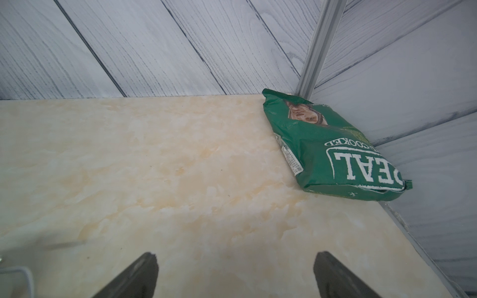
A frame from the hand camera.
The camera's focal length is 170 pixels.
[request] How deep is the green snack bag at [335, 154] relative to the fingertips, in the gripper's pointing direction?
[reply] 123 mm
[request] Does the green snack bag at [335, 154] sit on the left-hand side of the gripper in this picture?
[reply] no
